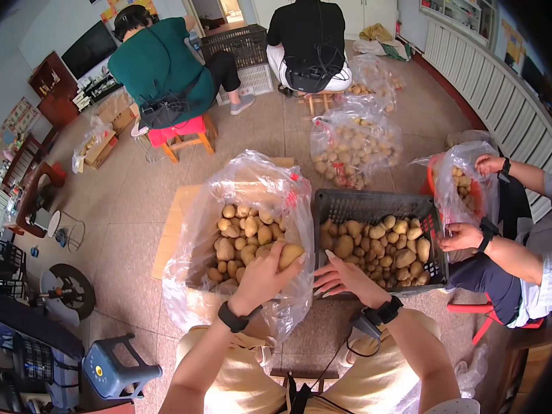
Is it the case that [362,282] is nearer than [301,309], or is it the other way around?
[362,282]

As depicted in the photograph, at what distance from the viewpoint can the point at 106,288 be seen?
865mm

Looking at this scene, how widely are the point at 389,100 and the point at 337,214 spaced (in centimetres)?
108.7

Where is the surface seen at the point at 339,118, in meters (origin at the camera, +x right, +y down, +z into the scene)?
(0.368, -0.501, 1.093)

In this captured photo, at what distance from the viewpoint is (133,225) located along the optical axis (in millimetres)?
1065

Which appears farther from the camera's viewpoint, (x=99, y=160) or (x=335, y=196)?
(x=99, y=160)

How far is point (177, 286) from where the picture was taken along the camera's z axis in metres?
0.562

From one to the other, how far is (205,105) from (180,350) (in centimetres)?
101.1

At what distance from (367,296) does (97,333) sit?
1.327 meters

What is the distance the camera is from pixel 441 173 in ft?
1.984

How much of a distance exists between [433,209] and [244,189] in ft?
2.374

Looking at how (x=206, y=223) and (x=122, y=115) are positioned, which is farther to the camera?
(x=122, y=115)

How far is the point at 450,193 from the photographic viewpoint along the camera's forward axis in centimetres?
58.5

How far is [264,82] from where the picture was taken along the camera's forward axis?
4.686 ft

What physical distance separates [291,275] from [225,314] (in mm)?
125

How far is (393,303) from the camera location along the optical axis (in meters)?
0.289

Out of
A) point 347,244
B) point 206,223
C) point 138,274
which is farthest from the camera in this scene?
point 138,274

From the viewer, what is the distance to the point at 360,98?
3.948 feet

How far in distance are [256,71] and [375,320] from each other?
5.256ft

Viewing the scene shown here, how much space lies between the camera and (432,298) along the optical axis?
717 mm

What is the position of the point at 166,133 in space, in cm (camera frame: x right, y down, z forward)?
(-60.2, -41.9, 102.3)

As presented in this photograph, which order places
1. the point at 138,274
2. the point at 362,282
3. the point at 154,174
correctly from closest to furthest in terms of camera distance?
the point at 362,282, the point at 138,274, the point at 154,174

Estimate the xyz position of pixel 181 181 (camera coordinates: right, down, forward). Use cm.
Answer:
(-55.6, -15.6, 116.7)
